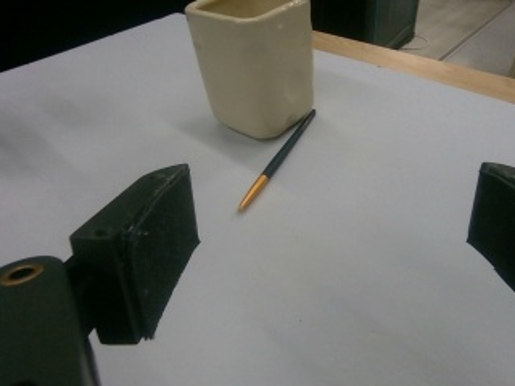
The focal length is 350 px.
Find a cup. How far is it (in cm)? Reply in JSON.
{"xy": [250, 34], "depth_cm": 25.1}
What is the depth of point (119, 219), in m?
0.07
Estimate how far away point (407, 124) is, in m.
0.34
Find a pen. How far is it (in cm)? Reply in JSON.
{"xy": [304, 121], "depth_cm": 33.8}
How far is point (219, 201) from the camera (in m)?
0.27
